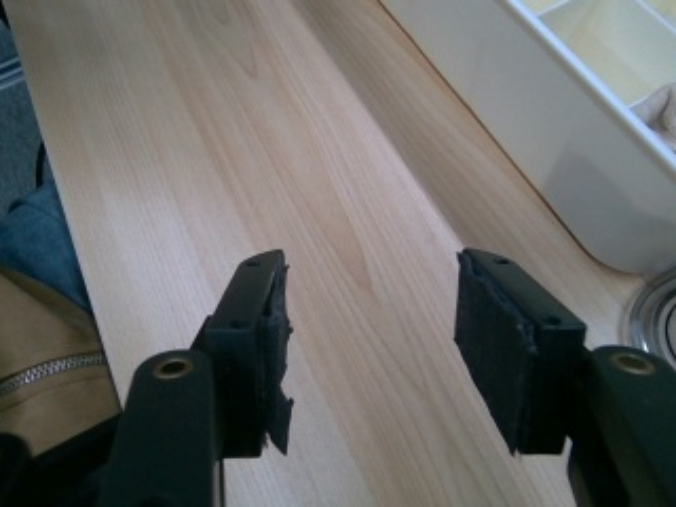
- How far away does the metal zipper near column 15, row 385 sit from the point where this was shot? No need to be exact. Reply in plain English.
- The camera is separated from the metal zipper near column 15, row 385 by 9 inches.
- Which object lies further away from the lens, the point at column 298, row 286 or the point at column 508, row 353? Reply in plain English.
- Comparing the point at column 508, row 353 and the point at column 298, row 286, the more distant object is the point at column 298, row 286.
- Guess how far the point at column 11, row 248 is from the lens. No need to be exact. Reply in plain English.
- The point at column 11, row 248 is at a depth of 13 inches.
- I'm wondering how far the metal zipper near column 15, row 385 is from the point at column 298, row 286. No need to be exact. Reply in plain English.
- The distance from the point at column 298, row 286 to the metal zipper near column 15, row 385 is 6 inches.
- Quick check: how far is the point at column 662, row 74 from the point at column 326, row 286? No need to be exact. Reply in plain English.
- The straight-line distance between the point at column 662, row 74 and the point at column 326, row 286 is 7 inches.
